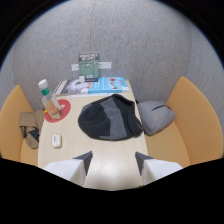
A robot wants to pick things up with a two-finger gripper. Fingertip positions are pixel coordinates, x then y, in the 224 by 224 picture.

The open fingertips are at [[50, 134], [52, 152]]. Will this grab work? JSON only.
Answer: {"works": false, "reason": "slips"}

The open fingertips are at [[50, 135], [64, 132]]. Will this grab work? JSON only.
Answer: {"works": false, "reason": "slips"}

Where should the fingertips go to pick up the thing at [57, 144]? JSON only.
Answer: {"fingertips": [[51, 142], [64, 140]]}

